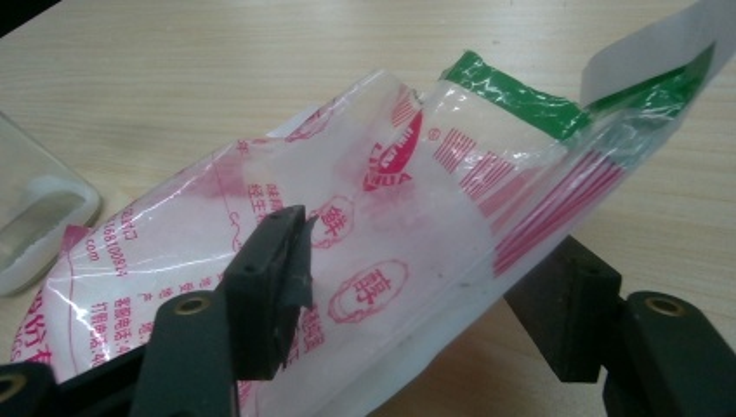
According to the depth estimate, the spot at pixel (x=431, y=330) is 7.7 cm from the camera.
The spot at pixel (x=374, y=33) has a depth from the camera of 27.5 cm.
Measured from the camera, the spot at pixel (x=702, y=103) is 16.9 cm away.
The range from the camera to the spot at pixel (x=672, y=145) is 15.9 cm.
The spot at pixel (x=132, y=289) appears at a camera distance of 9.1 cm.
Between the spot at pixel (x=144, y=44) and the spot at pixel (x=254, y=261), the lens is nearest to the spot at pixel (x=254, y=261).
